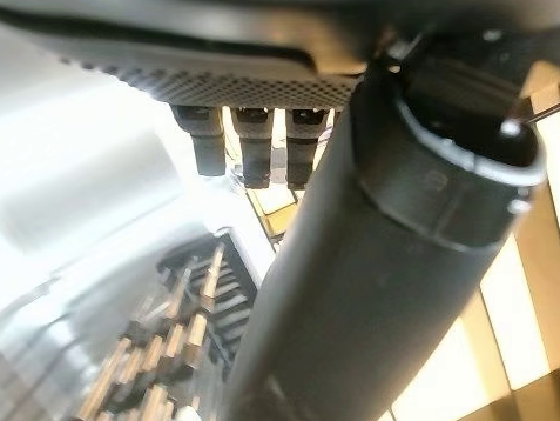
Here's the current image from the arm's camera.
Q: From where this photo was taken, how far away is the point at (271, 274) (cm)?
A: 7.3 centimetres
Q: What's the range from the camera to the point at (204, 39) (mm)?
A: 56 millimetres
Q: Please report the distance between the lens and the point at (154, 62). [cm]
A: 6.6 centimetres
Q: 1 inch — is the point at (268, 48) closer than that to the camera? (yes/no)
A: No
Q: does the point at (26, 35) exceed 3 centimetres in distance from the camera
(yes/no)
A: Yes
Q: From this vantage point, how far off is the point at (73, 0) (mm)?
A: 51 millimetres
